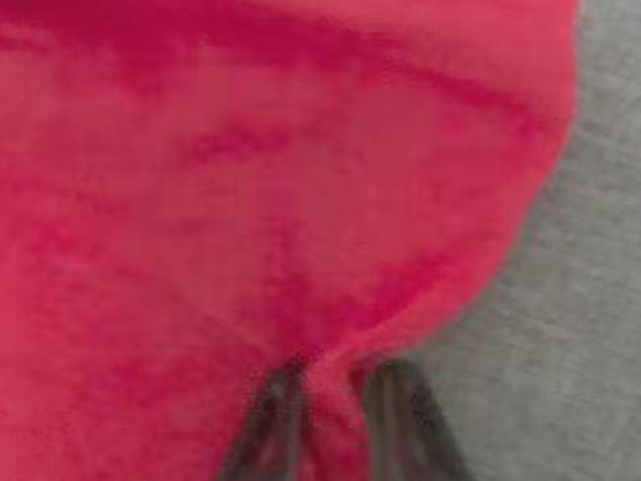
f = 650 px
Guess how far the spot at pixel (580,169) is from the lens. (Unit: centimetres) Approximately 9.5 centimetres.
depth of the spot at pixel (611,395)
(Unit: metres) 0.095 metres, roughly.
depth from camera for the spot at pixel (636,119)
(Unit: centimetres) 9.5 centimetres from the camera.
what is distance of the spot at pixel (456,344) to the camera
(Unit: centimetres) It's roughly 9.7 centimetres from the lens.
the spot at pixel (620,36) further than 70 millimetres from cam yep
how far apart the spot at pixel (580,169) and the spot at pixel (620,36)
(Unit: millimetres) Around 20 millimetres, point to point.
